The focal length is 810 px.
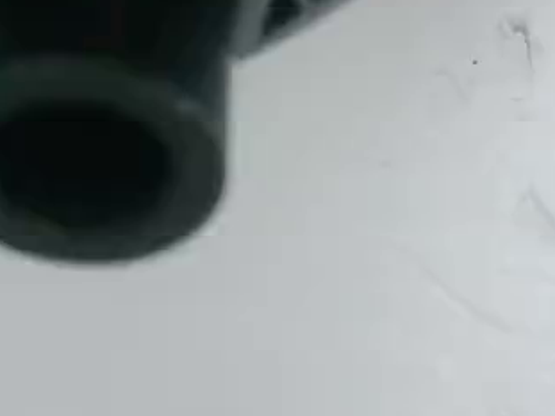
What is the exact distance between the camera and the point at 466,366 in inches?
9.36

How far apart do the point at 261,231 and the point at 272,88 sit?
4.0cm

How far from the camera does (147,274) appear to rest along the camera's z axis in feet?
0.751

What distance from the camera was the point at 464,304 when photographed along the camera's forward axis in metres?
0.230

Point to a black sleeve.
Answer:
(79,152)

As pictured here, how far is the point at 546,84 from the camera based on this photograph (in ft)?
0.675

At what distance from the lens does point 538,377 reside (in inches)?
9.39

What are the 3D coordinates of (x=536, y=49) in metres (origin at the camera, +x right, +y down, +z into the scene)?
(0.065, -0.040, 0.202)

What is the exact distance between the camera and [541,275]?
0.742 feet

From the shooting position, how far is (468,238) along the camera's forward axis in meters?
0.223

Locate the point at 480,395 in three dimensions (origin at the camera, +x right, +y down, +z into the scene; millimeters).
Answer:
(59, 55, 241)

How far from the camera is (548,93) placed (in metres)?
0.207
